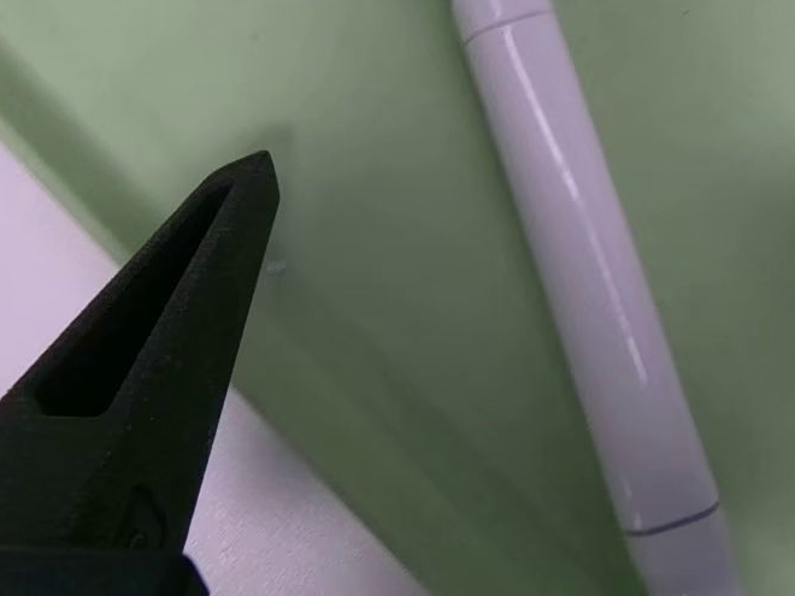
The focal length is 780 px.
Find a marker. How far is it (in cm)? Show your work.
Pixel: (588, 248)
Edges: (529, 245), (624, 214)
Span in the image = √((624 - 529)² + (245 - 214)²) = 100 px
Actual span ≈ 1.5 cm
Distance from the camera = focal length × actual span / span in the image = 780 × 1.5 / 100 = 11.7 cm
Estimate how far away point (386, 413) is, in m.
0.130
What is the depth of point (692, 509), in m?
0.116
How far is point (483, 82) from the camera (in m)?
0.125
